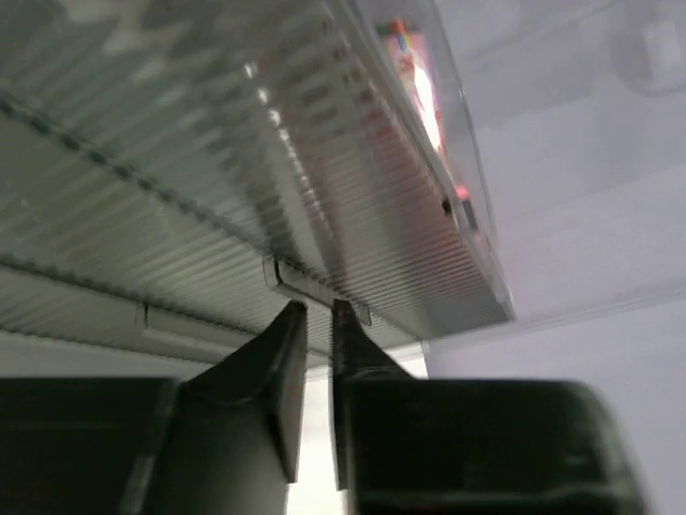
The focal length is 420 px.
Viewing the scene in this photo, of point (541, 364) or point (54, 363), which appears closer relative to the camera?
point (54, 363)

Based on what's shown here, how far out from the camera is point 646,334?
0.577 metres

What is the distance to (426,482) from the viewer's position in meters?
0.029

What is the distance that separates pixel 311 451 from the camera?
301 millimetres

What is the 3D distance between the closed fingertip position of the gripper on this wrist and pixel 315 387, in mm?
201

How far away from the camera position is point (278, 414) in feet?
0.274

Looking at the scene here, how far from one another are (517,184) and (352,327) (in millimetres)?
548

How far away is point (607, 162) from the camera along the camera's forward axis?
21.88 inches

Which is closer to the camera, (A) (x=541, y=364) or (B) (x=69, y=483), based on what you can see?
(B) (x=69, y=483)

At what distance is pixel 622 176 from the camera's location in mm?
590

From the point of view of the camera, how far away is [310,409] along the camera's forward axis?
0.318 metres

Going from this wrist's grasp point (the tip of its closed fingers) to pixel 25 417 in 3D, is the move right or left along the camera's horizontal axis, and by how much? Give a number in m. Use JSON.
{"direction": "left", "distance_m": 0.019}

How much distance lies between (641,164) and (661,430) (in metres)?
0.352

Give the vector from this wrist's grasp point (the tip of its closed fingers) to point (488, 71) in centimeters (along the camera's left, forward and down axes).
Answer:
(-14.9, 24.2, -19.5)

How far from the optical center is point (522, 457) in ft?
0.099

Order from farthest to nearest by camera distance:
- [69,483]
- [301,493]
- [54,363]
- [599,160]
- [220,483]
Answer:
[599,160] → [301,493] → [54,363] → [220,483] → [69,483]

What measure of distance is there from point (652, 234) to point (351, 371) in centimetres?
70.3

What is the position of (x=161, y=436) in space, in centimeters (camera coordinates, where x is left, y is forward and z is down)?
(1.6, 3.9, 1.6)

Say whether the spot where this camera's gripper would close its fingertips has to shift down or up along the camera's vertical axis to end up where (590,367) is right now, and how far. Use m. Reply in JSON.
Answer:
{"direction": "down", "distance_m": 0.135}

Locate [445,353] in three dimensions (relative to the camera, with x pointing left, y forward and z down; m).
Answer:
(-0.183, 0.696, 0.152)

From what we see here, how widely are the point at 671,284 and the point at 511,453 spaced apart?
2.348 ft

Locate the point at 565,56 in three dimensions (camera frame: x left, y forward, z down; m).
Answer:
(-0.212, 0.383, -0.189)

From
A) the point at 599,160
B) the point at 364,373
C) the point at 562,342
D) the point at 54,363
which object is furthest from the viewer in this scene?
the point at 562,342

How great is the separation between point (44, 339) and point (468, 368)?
2.045ft

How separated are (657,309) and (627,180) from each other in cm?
18.6

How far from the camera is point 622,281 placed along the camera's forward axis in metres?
0.610

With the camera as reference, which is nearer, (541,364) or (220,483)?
(220,483)
